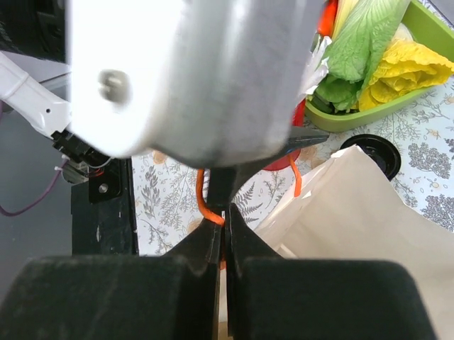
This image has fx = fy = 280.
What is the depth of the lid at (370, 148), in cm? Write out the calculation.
Physical size ≈ 8.3 cm
Edge pixels: (352, 137), (399, 167)
Size in pixels = √((399 − 352)² + (167 − 137)²) = 56 px
Distance = focal length × physical size / size in pixels = 280 × 8.3 / 56 = 41.5 cm
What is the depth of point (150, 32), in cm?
3.9
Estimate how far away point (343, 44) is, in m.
0.400
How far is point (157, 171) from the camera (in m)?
0.553
